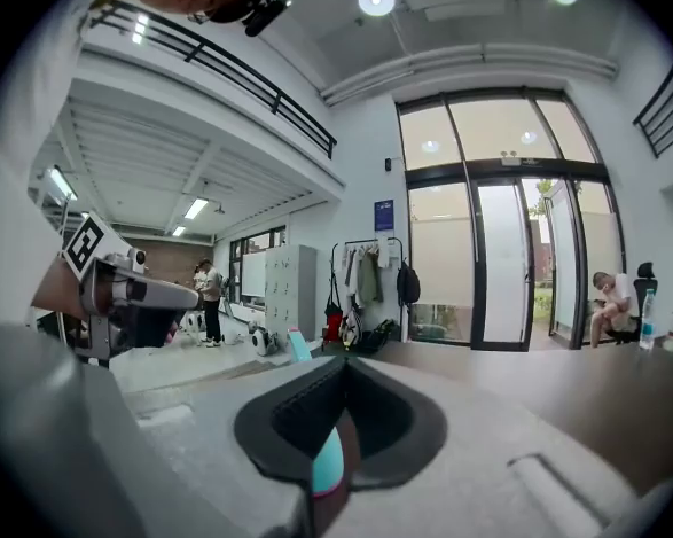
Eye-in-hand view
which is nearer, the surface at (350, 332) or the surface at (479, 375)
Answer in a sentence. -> The surface at (479, 375) sits closer.
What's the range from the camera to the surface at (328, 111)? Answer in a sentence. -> Its depth is about 286 cm.
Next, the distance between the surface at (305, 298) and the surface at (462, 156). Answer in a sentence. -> That's roughly 325 cm.
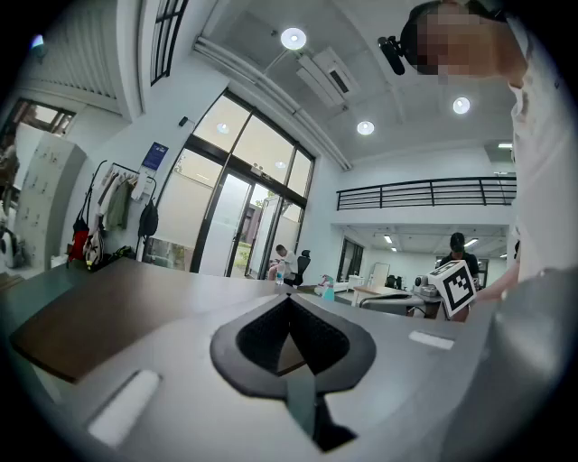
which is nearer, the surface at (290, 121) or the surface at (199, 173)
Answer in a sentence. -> The surface at (199, 173) sits closer.
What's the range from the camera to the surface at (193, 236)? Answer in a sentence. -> Its depth is about 224 cm.
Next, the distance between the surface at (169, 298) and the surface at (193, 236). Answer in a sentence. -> That's roughly 232 cm.
